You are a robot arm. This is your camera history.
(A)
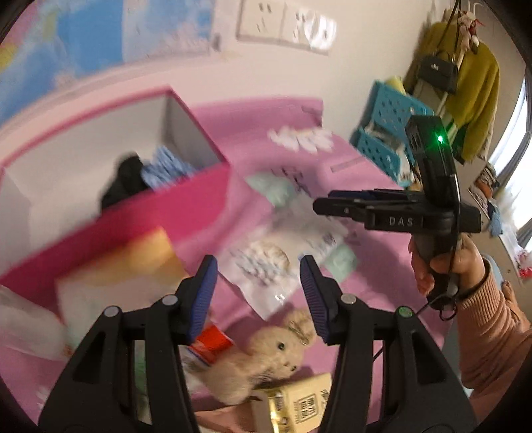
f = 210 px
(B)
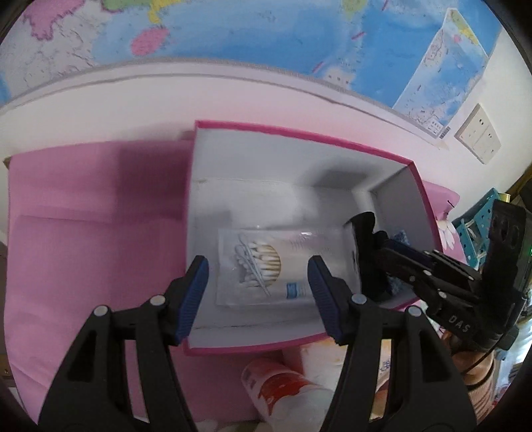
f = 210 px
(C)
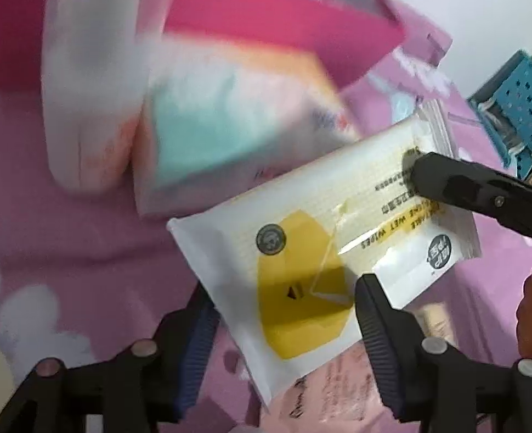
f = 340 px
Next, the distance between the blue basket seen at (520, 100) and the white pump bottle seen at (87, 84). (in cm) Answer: 94.3
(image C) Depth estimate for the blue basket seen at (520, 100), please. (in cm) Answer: 65.3
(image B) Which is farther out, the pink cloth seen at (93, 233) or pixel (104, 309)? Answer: pink cloth seen at (93, 233)
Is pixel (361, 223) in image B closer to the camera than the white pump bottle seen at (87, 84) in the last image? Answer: No.
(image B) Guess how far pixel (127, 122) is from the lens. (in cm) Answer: 18.6
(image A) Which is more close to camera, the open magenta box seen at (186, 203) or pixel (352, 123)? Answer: open magenta box seen at (186, 203)
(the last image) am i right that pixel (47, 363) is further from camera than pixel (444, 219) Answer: No.
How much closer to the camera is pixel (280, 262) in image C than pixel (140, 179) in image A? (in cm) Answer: 8.4
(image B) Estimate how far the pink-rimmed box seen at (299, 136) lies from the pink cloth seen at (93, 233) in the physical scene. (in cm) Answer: 26.1
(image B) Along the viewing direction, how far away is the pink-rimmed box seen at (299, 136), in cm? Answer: 18.5
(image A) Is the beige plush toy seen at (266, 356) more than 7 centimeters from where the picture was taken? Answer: Yes.
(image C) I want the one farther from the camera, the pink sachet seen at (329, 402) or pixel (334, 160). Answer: pink sachet seen at (329, 402)
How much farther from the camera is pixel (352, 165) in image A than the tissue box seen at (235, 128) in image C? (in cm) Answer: 22.0
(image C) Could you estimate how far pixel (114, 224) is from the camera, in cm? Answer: 15.3
